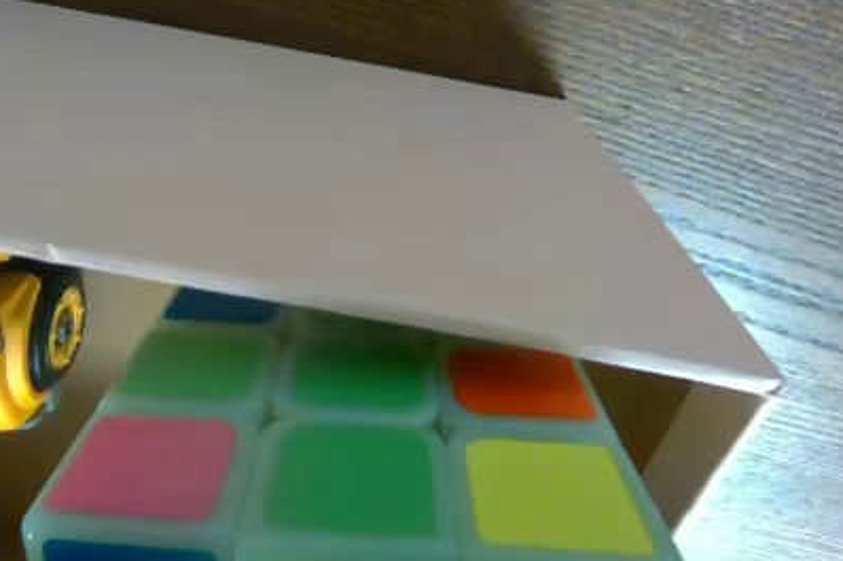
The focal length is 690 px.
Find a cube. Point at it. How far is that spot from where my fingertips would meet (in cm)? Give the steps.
Where the fingertips would meet: at (322, 535), depth ~ 9.5 cm
Cube: at (346, 557), depth ~ 6.4 cm
Ahead = object depth - fingertip depth = 6.4 - 9.5 = -3.1 cm
Right of the fingertips ~ 0.2 cm
Down from the fingertips ~ -0.9 cm
Straight-line distance = sqrt(ahead**2 + right**2 + down**2) = sqrt((-3.1)**2 + 0.2**2 + (-0.9)**2) = 3.2 cm
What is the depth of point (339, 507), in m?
0.07
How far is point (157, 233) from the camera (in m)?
0.07
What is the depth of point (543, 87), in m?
0.16
